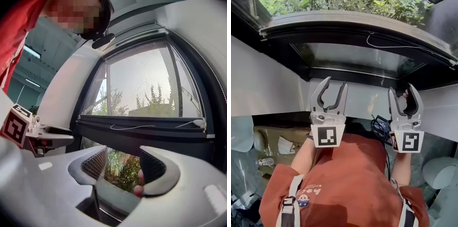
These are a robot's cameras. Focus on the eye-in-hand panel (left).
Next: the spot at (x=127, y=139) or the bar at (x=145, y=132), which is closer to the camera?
The bar at (x=145, y=132).
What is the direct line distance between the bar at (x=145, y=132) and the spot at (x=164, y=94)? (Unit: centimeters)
42.8 centimeters.
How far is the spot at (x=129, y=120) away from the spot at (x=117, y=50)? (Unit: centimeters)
75.2 centimeters.
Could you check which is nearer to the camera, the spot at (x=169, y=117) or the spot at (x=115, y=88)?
The spot at (x=169, y=117).
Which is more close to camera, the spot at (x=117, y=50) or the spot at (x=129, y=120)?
The spot at (x=129, y=120).
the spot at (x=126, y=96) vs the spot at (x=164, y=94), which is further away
The spot at (x=126, y=96).
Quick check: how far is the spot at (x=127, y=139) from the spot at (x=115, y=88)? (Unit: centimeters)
59.5 centimeters.
